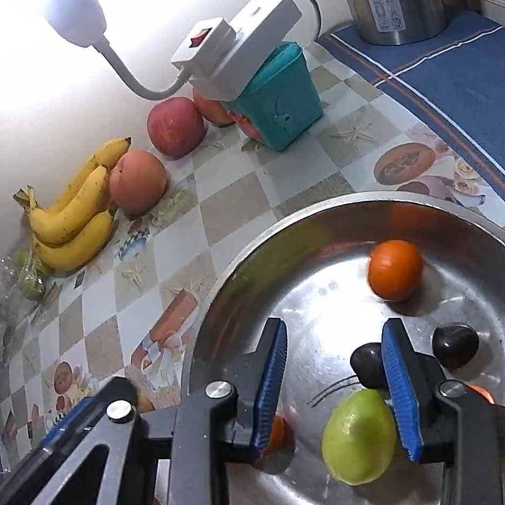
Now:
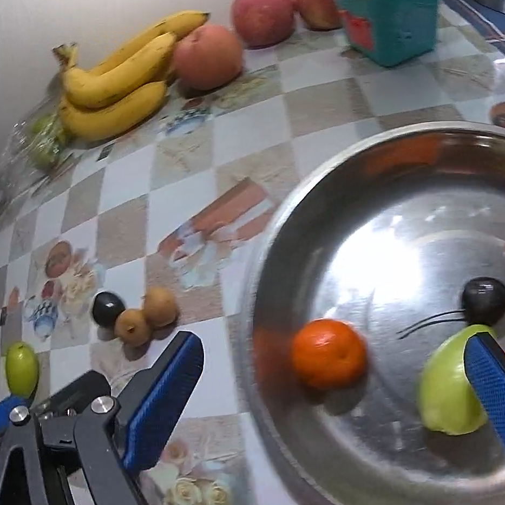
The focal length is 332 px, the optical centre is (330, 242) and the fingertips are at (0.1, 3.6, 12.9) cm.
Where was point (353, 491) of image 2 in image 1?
out of view
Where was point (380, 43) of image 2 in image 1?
[265, 133]
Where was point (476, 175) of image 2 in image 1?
[363, 240]
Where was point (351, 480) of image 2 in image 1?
out of view
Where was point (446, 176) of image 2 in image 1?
[334, 251]
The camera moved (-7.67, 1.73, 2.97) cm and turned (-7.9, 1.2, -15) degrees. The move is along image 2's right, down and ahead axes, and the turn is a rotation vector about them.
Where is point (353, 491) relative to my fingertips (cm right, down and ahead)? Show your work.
In image 1: out of view, so can't triangulate
Estimated depth ≈ 12.5 cm
Right of the camera ≈ 1.1 cm
Down from the camera ≈ 11.8 cm
From the fingertips = (right, down, depth) − fingertips = (1.1, 11.8, 12.5) − (0.1, 3.6, 12.9) = (1.0, 8.2, -0.4) cm
Between the fingers? no
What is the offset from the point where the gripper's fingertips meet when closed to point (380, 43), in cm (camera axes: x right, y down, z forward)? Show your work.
In image 1: (265, 133)
Lens distortion: too large to triangulate
Estimated depth ≈ 24.8 cm
Right of the camera ≈ 4.3 cm
Down from the camera ≈ -17.2 cm
From the fingertips = (right, down, depth) − fingertips = (4.3, -17.2, 24.8) − (0.1, 3.6, 12.9) = (4.2, -20.8, 11.9) cm
Between the fingers? no
